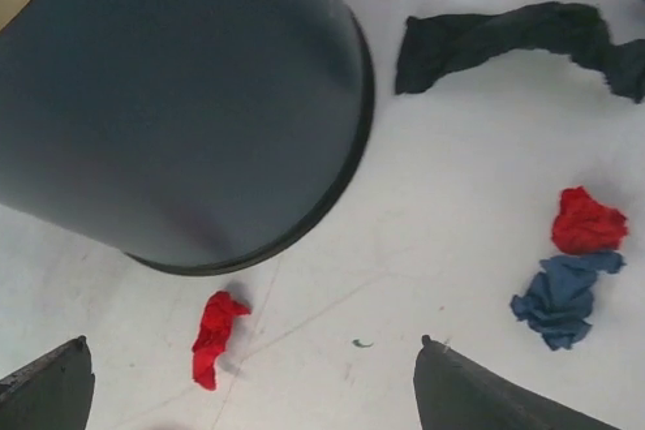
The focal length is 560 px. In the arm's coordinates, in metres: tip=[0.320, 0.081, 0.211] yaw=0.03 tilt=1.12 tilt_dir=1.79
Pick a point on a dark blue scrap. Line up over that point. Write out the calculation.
Dark blue scrap: pixel (562, 293)
Where the gripper would land: (378, 376)
Offset right in the image ≈ 0.099 m
Offset up in the image ≈ 0.040 m
Image right, in the arm's axes = (cos(yaw), sin(yaw)) = (cos(0.03), sin(0.03)) = (1.000, 0.030)
Image up, in the arm's axes = (-sin(yaw), cos(yaw)) = (-0.030, 1.000)
Move = offset right × image right + offset up × image up = 0.099 × (1.000, 0.030) + 0.040 × (-0.030, 1.000) = (0.098, 0.043) m
Goal = tip + move = (0.320, 0.081) + (0.098, 0.043) = (0.418, 0.124) m
Distance to move = √(0.098² + 0.043²) = 0.107 m
Lined up before moving (within 0.02 m)? 0.107 ≥ 0.02, so no
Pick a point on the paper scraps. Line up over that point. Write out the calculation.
Paper scraps: pixel (588, 220)
Where the gripper would land: (378, 376)
Offset right in the image ≈ 0.115 m
Offset up in the image ≈ 0.079 m
Image right, in the arm's axes = (cos(yaw), sin(yaw)) = (cos(0.03), sin(0.03)) = (1.000, 0.030)
Image up, in the arm's axes = (-sin(yaw), cos(yaw)) = (-0.030, 1.000)
Move = offset right × image right + offset up × image up = 0.115 × (1.000, 0.030) + 0.079 × (-0.030, 1.000) = (0.113, 0.082) m
Goal = tip + move = (0.320, 0.081) + (0.113, 0.082) = (0.433, 0.163) m
Distance to move = √(0.113² + 0.082²) = 0.140 m
Lined up before moving (within 0.02 m)? 0.140 ≥ 0.02, so no
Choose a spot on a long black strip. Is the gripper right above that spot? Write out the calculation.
Long black strip: pixel (510, 33)
Where the gripper would land: (378, 376)
Offset right in the image ≈ 0.086 m
Offset up in the image ≈ 0.189 m
Image right, in the arm's axes = (cos(yaw), sin(yaw)) = (cos(0.03), sin(0.03)) = (1.000, 0.030)
Image up, in the arm's axes = (-sin(yaw), cos(yaw)) = (-0.030, 1.000)
Move = offset right × image right + offset up × image up = 0.086 × (1.000, 0.030) + 0.189 × (-0.030, 1.000) = (0.080, 0.192) m
Goal = tip + move = (0.320, 0.081) + (0.080, 0.192) = (0.400, 0.273) m
Distance to move = √(0.080² + 0.192²) = 0.208 m
Lined up (within 0.02 m)? 0.208 ≥ 0.02, so no
